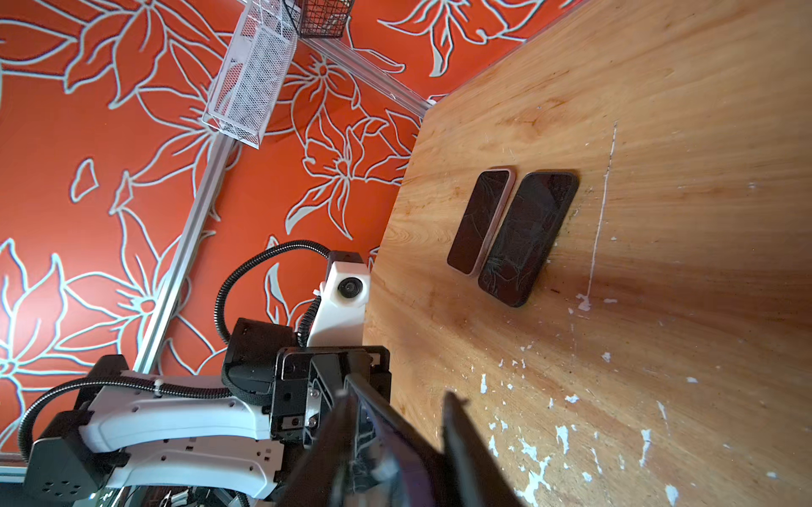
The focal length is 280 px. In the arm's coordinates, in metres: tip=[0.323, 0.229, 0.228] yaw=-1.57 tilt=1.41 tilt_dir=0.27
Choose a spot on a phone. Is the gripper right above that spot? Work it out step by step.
Phone: pixel (537, 212)
Spot straight below the gripper: (694, 468)
Gap right in the picture ≈ -0.004 m
Gap up in the picture ≈ 0.225 m
Picture right, in the arm's axes = (cos(yaw), sin(yaw)) = (cos(-1.57), sin(-1.57)) = (0.001, -1.000)
Picture up, in the arm's axes = (-sin(yaw), cos(yaw)) = (1.000, 0.001)
Move = gap right × picture right + gap up × picture up = -0.004 × (0.001, -1.000) + 0.225 × (1.000, 0.001) = (0.225, 0.004) m
Target = tip + move = (0.323, 0.229) + (0.225, 0.004) = (0.548, 0.233) m
Length of the move = √(0.225² + 0.004²) = 0.225 m
Lined up (within 0.02 m)? 0.225 ≥ 0.02, so no
